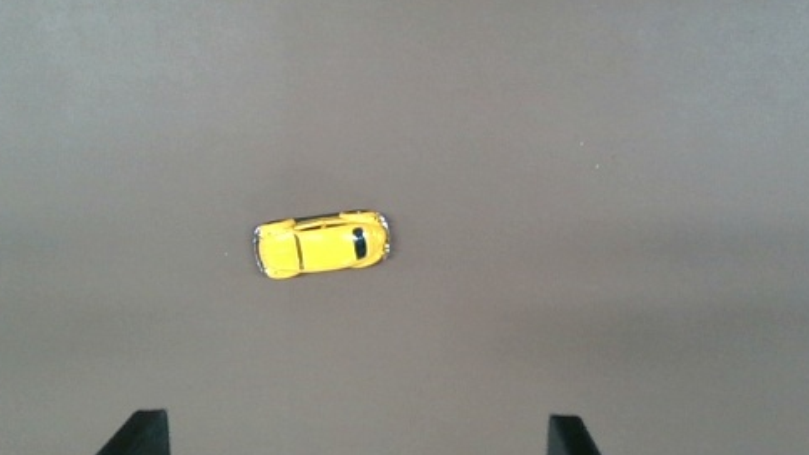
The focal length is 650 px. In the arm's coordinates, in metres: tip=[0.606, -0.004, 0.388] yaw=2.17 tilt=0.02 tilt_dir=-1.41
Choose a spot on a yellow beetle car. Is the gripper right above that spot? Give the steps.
Yellow beetle car: pixel (325, 245)
Spot straight below the gripper: (397, 215)
Offset right in the picture ≈ -0.058 m
Offset up in the picture ≈ -0.019 m
Picture right, in the arm's axes = (cos(yaw), sin(yaw)) = (cos(2.17), sin(2.17)) = (-0.564, 0.826)
Picture up, in the arm's axes = (-sin(yaw), cos(yaw)) = (-0.826, -0.564)
Move = offset right × picture right + offset up × picture up = -0.058 × (-0.564, 0.826) + (-0.019) × (-0.826, -0.564) = (0.048, -0.037) m
Goal = tip + move = (0.606, -0.004) + (0.048, -0.037) = (0.654, -0.041) m
Length of the move = √(0.048² + (-0.037)²) = 0.061 m
Lined up (within 0.02 m)? 0.061 ≥ 0.02, so no
